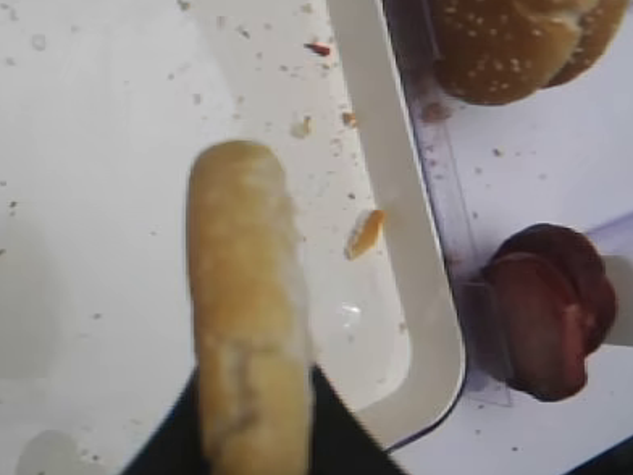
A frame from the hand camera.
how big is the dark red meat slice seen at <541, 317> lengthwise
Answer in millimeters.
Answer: Roughly 56 mm
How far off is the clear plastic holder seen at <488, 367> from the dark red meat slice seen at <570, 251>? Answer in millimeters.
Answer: Roughly 58 mm
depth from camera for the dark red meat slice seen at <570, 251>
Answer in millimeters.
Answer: Roughly 309 mm
